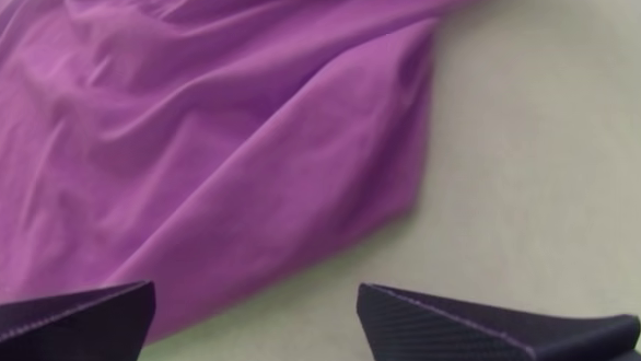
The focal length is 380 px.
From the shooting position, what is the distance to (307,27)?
0.624 ft

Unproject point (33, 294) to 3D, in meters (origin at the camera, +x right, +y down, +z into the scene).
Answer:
(-0.131, 0.053, 0.132)

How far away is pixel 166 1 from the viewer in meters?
0.190

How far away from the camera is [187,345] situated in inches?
5.31

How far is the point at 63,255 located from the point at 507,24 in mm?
293

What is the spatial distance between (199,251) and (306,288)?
1.79 inches

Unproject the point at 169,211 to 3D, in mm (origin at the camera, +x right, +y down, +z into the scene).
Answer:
(-62, 13, 147)

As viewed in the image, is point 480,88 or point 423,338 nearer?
point 423,338

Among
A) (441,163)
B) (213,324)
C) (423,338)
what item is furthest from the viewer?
(441,163)

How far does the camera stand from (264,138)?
0.483ft

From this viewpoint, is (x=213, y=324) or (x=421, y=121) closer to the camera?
(x=213, y=324)

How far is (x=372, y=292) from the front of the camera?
0.103 meters

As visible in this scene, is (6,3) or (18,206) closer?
(18,206)

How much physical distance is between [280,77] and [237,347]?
12.0 centimetres

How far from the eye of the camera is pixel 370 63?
0.541ft

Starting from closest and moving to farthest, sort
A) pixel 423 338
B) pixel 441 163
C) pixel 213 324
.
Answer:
pixel 423 338 < pixel 213 324 < pixel 441 163

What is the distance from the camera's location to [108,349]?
0.071 metres

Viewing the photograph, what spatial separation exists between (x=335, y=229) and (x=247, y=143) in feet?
0.158

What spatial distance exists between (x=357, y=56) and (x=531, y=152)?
106 millimetres

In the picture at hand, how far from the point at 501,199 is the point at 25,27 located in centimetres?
31.6

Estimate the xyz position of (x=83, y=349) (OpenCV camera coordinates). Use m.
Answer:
(-0.047, 0.035, 0.060)

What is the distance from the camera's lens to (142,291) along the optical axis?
0.090m

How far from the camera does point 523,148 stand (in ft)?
0.598
